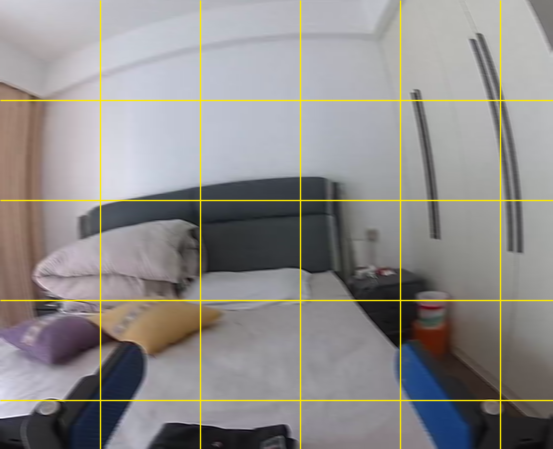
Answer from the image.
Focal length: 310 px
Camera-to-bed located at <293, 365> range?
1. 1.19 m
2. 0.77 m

2.

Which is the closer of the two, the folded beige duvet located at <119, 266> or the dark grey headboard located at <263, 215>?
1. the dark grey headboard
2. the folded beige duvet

2.

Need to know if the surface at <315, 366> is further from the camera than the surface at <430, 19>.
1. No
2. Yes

1.

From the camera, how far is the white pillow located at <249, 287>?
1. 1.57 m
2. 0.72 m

1.

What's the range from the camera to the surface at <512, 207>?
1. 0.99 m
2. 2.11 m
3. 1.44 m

1.

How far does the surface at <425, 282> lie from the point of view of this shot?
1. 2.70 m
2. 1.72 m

2.

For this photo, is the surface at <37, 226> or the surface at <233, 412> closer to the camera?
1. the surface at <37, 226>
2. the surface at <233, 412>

2.

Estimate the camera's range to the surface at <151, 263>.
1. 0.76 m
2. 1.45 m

2.

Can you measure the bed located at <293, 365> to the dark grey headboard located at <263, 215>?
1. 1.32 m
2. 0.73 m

1.

